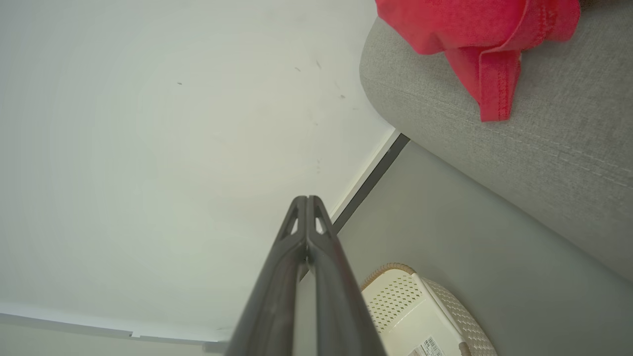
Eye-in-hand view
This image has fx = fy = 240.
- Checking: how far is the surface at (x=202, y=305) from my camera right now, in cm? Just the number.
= 90.9
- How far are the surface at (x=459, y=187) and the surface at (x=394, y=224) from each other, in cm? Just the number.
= 18.7
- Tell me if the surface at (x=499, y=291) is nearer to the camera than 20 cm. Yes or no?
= No.
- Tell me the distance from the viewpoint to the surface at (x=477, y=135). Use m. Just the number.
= 0.214
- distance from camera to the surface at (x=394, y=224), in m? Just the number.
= 0.646
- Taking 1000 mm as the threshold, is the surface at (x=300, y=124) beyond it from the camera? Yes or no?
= No.
